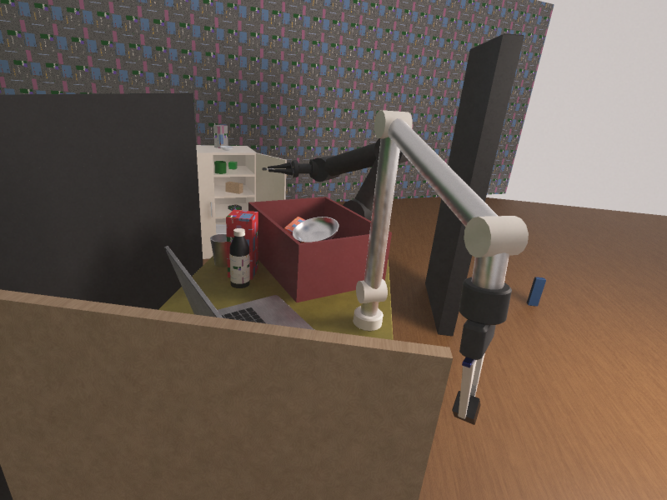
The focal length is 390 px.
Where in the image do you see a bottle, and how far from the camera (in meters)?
[239, 260], 1.068 meters

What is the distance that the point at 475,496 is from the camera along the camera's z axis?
1.369 meters

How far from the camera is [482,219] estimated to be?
0.510 meters

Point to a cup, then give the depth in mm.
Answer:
[219, 249], 1186 mm

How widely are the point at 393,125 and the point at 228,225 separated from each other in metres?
0.558

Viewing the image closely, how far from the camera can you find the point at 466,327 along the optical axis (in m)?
0.536

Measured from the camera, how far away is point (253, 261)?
1.141 meters

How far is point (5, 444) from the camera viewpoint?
559 mm

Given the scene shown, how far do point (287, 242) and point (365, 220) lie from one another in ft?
0.966

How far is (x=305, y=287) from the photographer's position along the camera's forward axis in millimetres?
1050

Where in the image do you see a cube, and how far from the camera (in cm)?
(470,409), 59.3 cm

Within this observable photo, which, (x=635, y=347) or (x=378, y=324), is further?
(x=635, y=347)

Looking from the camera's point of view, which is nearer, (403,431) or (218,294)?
(403,431)

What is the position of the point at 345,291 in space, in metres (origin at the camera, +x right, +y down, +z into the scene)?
(0.035, 0.121, 1.129)

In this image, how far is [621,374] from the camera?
2.068 m

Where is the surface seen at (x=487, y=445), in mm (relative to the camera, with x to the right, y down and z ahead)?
(627, 796, 1575)

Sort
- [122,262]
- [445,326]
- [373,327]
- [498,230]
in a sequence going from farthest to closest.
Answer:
1. [445,326]
2. [122,262]
3. [373,327]
4. [498,230]

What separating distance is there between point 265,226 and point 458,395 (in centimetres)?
76.7

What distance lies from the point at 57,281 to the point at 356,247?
0.779 metres

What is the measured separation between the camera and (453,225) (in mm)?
2198

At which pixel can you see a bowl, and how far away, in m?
(316, 229), 1.215 m
